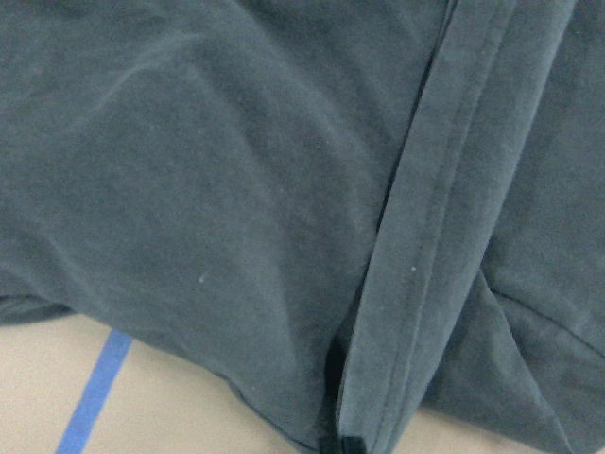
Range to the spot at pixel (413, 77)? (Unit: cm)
From the viewpoint of this photo, the spot at pixel (413, 77) is 17.4 centimeters away.
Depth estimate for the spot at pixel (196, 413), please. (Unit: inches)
The spot at pixel (196, 413) appears at a camera distance of 6.9 inches.
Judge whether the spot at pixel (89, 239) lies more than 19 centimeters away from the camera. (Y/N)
N
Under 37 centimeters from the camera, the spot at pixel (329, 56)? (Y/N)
Y
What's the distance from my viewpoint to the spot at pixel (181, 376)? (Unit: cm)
The camera is separated from the spot at pixel (181, 376) by 17.5 centimeters.
